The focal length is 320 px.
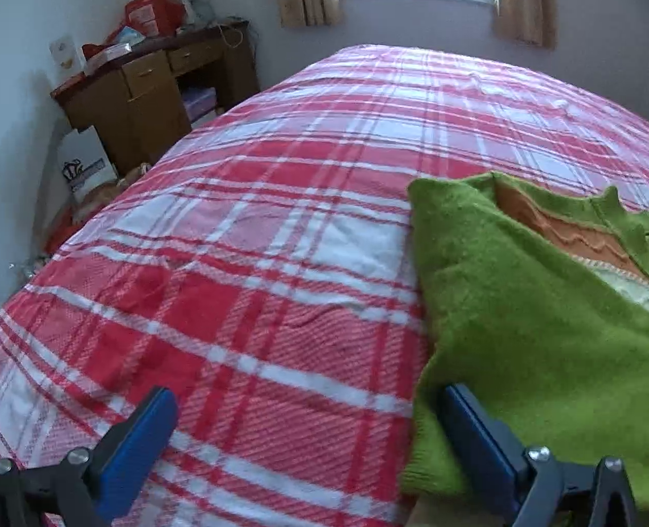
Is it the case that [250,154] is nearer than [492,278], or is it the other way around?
[492,278]

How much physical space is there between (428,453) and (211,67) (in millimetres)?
1962

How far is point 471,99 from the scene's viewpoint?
15.32 inches

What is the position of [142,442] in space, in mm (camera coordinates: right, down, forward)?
(-54, 52, 70)

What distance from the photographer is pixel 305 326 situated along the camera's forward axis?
0.123 metres

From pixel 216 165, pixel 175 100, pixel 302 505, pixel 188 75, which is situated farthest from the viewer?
pixel 188 75

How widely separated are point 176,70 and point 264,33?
753 millimetres

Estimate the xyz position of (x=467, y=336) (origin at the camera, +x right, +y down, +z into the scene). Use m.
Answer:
(0.051, 0.025, 0.102)

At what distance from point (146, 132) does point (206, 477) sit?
140.1cm

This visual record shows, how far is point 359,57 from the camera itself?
2.303 ft

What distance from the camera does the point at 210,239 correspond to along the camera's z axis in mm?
164

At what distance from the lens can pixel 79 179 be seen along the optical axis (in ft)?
3.773

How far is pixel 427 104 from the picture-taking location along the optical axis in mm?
358

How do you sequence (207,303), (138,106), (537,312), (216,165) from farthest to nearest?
(138,106) > (216,165) > (207,303) > (537,312)

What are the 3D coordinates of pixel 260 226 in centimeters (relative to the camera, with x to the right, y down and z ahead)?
(-3.5, -2.0, 16.9)

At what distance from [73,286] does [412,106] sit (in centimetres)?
39.5

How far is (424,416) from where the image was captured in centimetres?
9.2

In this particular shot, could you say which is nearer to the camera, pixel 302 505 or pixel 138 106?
pixel 302 505

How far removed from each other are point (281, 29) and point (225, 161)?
1898 millimetres

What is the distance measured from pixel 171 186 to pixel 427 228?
19.6cm

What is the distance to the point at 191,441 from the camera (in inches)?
3.55

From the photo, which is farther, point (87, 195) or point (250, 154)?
point (87, 195)

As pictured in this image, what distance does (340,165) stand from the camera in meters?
0.223
